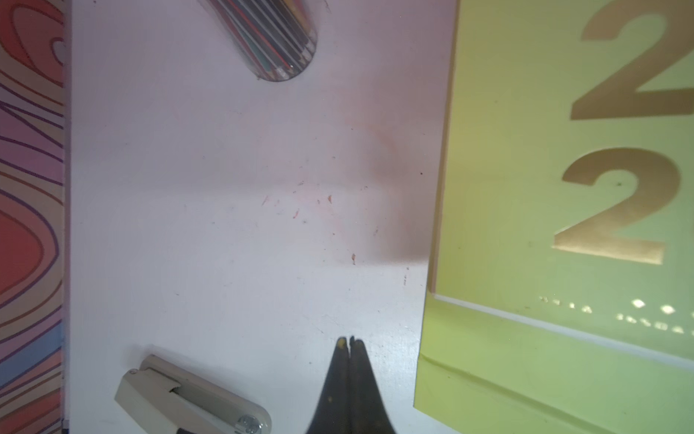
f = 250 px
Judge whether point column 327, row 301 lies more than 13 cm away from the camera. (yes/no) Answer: yes
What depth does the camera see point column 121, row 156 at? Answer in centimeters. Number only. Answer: 27.8
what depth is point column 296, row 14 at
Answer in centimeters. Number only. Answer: 20.9
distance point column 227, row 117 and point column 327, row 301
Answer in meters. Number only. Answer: 0.213
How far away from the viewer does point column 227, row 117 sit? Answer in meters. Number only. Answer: 0.267
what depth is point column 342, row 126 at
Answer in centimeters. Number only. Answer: 25.8
